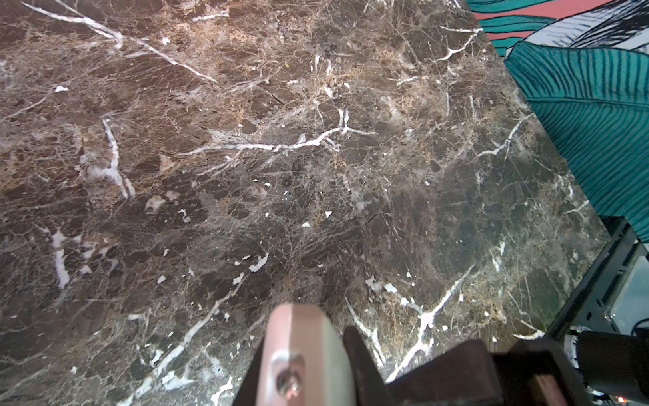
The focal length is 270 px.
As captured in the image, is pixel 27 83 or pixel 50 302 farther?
pixel 27 83

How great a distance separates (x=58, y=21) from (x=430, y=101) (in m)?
0.435

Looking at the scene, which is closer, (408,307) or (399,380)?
(399,380)

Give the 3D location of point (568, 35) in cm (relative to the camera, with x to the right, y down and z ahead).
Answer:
(42.5, -27.3, 47.6)

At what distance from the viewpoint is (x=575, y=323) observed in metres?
0.382

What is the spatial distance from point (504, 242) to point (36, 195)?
0.503 m

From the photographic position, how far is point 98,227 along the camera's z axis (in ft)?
0.669

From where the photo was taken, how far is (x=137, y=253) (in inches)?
8.30

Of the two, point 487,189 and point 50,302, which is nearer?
point 50,302

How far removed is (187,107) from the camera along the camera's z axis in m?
0.253

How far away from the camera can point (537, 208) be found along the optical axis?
1.418 feet

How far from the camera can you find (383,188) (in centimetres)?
32.5

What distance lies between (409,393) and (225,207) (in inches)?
7.66

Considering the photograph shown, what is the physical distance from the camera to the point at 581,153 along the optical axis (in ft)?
1.730

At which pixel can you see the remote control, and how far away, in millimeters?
[304, 362], 59 millimeters

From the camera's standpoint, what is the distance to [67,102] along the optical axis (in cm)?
21.3

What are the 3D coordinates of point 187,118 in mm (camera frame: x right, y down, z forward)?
(-134, -77, 251)

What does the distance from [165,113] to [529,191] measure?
509 millimetres
